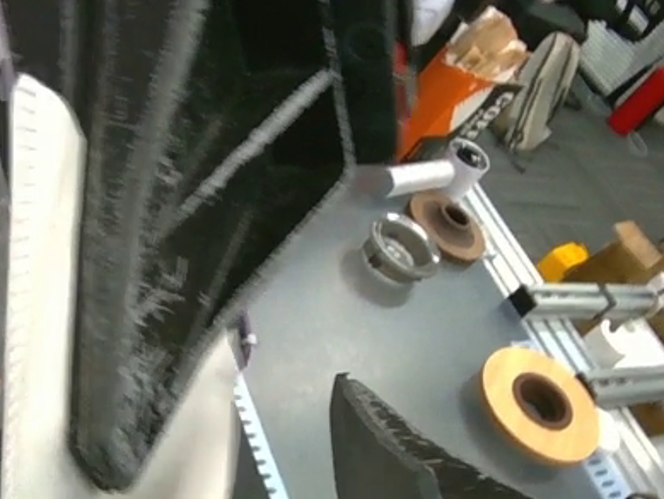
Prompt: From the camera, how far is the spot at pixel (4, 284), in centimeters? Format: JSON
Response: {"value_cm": 50.3}

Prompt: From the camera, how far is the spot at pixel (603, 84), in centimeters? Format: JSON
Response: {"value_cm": 427.2}

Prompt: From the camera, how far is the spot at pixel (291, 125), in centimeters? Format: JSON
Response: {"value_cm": 14.2}

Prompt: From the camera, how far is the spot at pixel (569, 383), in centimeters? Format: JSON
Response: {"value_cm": 73.1}

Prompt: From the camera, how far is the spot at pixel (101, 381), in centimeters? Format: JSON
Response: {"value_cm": 9.7}

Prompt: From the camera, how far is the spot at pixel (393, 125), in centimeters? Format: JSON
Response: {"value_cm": 14.6}

